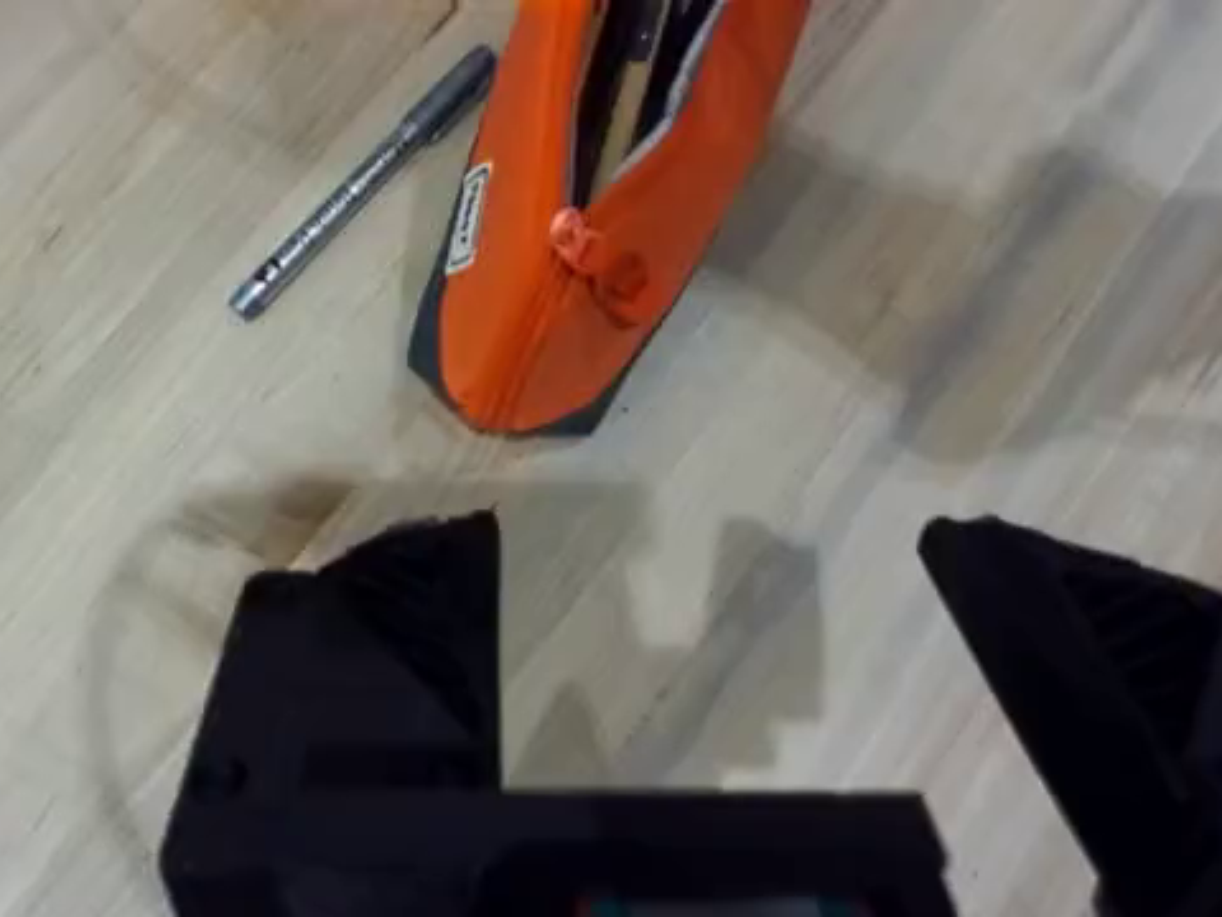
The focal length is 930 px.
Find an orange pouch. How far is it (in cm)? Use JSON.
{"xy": [563, 276], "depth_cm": 27.1}
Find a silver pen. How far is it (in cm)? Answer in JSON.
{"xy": [434, 115], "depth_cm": 35.8}
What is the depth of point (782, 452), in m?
0.364
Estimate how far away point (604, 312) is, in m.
0.286
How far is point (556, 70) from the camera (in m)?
0.271
